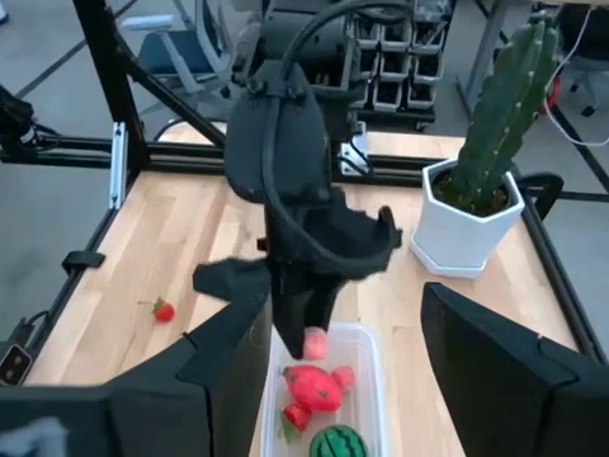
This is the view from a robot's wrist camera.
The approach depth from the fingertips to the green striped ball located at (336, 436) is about 221 millimetres.
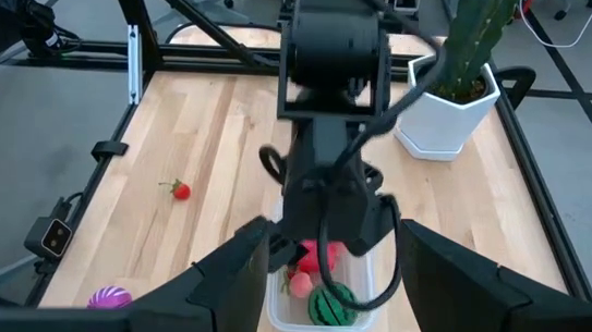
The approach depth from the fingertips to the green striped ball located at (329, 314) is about 234 millimetres.
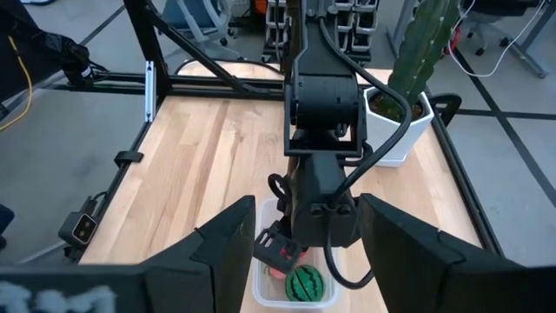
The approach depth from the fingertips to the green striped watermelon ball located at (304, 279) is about 232 millimetres.
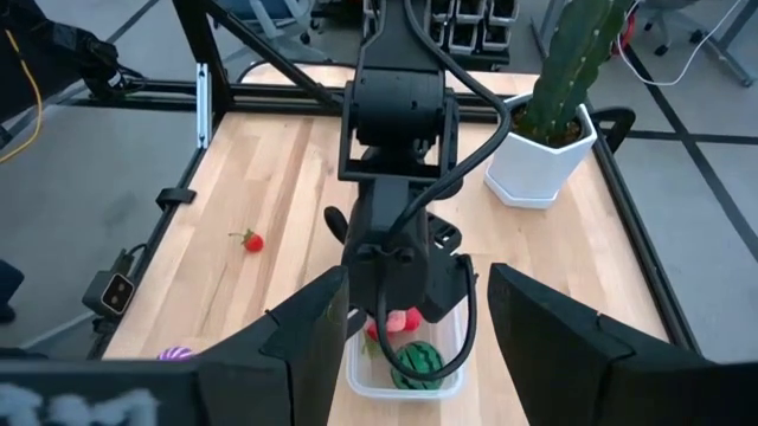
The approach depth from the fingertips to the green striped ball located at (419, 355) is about 244 millimetres.
